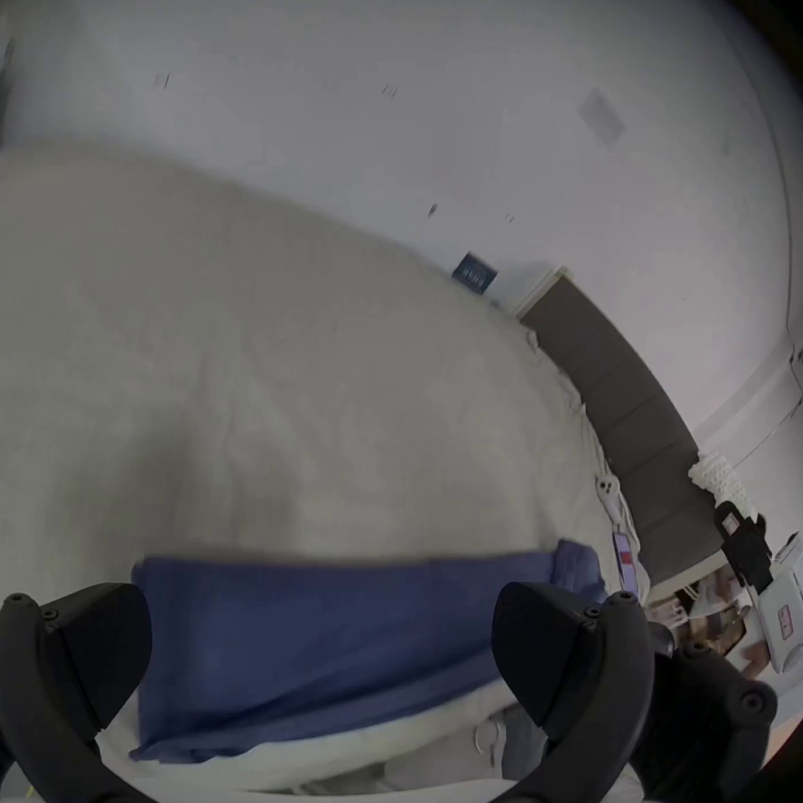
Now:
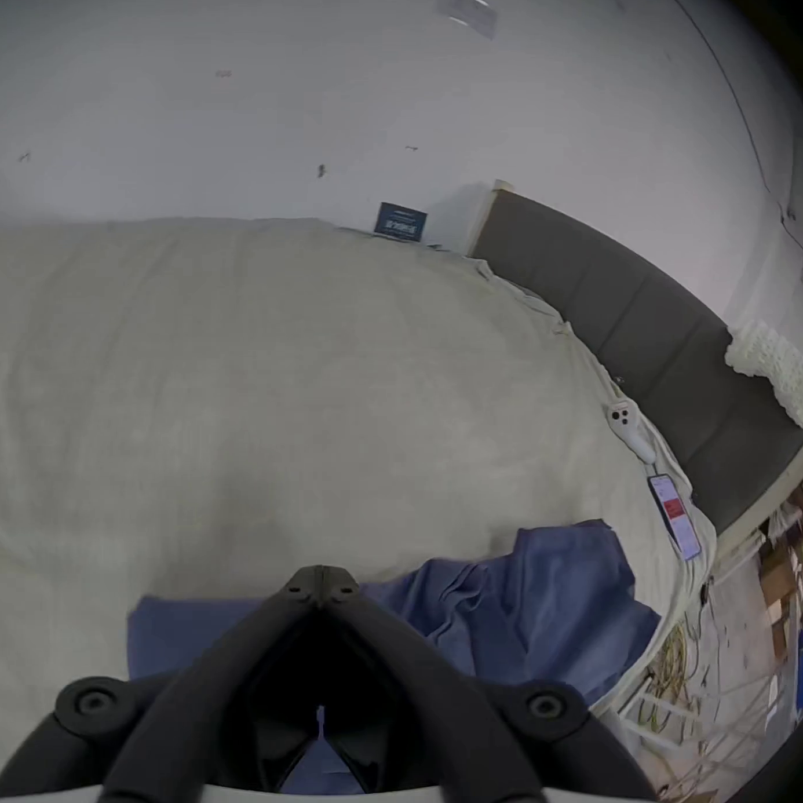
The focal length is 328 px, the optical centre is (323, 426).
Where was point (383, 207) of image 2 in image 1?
[467, 257]
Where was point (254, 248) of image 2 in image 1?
[389, 274]
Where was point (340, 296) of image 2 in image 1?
[460, 350]
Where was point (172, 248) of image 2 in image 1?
[327, 248]
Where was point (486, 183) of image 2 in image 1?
[553, 266]
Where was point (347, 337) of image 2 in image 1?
[473, 391]
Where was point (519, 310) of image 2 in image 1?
[554, 387]
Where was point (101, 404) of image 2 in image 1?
[355, 405]
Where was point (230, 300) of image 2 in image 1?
[401, 332]
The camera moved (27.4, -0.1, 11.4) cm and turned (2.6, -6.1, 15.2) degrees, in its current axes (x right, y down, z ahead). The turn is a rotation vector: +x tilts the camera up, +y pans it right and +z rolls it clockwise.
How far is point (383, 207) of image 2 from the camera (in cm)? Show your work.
Match in image 1: (467, 257)
Lens distortion: too large to triangulate
Estimated depth ≈ 92.9 cm
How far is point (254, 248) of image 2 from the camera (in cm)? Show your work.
Match in image 1: (389, 274)
Lens distortion: too large to triangulate
Estimated depth ≈ 59.7 cm
